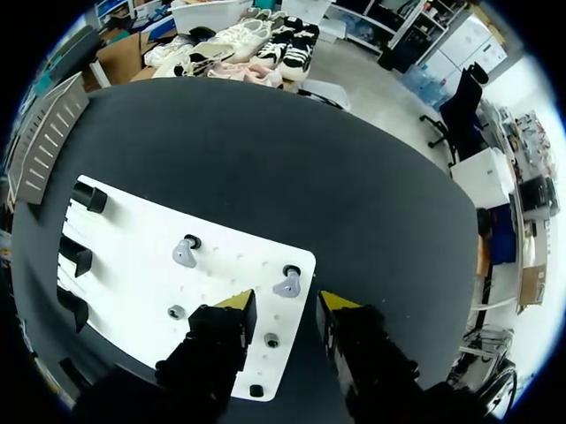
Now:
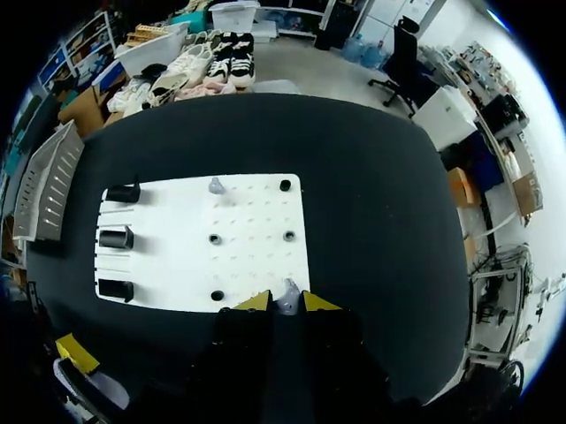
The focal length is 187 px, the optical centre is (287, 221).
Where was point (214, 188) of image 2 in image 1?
[178, 255]
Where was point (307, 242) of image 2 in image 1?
[293, 342]
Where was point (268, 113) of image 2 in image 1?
[306, 131]
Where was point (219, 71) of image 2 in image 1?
[271, 55]
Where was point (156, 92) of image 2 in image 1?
[192, 57]
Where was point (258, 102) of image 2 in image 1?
[298, 109]
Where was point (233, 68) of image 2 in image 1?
[286, 55]
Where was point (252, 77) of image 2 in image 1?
[305, 72]
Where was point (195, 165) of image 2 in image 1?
[177, 184]
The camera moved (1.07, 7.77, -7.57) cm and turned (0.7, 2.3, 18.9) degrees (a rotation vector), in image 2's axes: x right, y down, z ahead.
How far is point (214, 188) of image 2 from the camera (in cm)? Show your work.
In image 1: (178, 255)
Lens distortion: too large to triangulate
Depth by eye ≈ 17.5 cm
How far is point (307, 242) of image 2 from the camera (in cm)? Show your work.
In image 1: (293, 342)
Lens distortion: too large to triangulate
Depth by eye ≈ 21.6 cm
